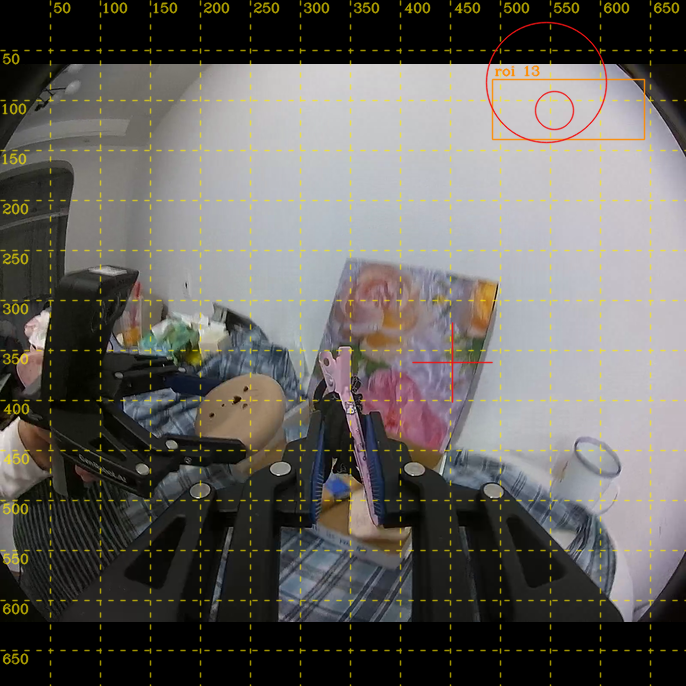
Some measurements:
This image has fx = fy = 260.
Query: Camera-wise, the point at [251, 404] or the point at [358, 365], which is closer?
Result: the point at [251, 404]
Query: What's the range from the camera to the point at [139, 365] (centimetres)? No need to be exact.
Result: 16 cm
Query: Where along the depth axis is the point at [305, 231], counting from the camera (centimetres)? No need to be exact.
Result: 58 cm
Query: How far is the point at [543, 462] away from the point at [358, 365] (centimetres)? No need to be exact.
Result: 40 cm
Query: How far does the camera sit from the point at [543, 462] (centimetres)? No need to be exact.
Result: 35 cm
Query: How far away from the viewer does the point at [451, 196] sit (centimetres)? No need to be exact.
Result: 39 cm
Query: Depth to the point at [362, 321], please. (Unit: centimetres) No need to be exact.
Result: 47 cm
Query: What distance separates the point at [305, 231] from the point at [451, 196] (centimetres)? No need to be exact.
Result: 34 cm
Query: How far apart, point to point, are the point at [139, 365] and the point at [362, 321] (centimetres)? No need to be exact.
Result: 37 cm
